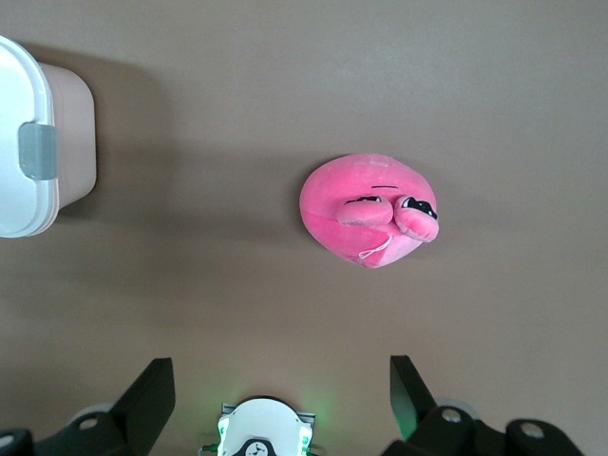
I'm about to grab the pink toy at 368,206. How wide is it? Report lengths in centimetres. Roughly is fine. 17 centimeters
